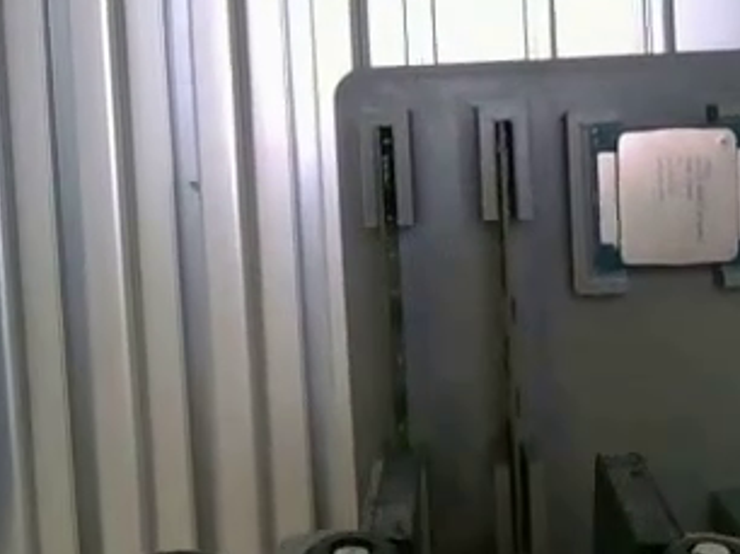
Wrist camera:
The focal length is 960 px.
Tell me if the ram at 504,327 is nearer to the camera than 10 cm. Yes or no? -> no
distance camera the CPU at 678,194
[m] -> 0.288 m
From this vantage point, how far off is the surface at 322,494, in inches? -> 13.0 in
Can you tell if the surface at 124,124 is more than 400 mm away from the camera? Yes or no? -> no
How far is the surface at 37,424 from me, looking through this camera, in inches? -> 13.0 in
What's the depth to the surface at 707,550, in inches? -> 4.2 in
